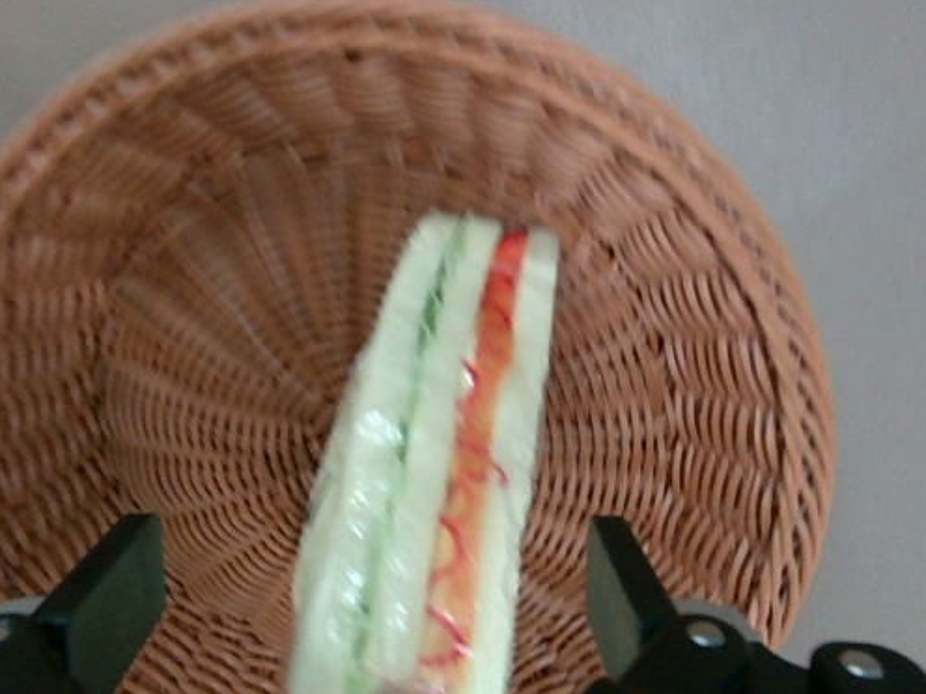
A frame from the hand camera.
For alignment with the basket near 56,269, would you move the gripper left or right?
left

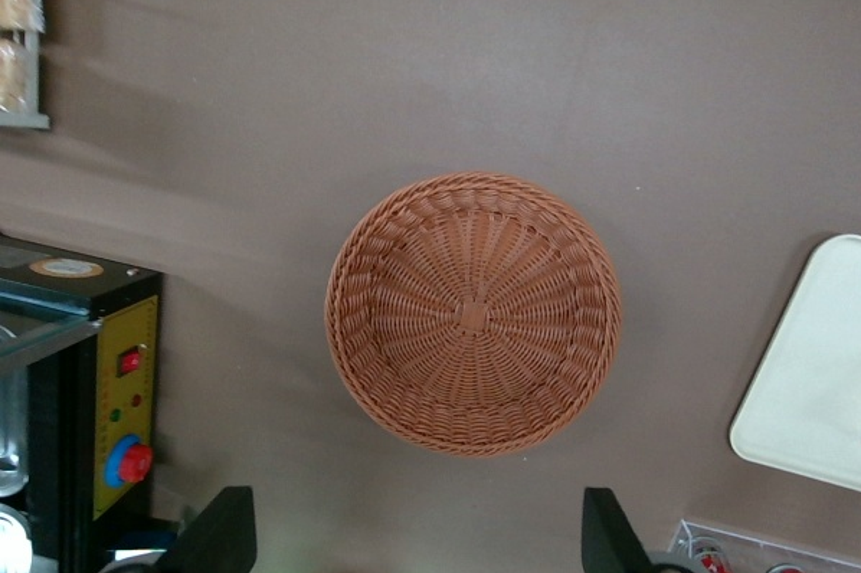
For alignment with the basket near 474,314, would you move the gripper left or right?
right

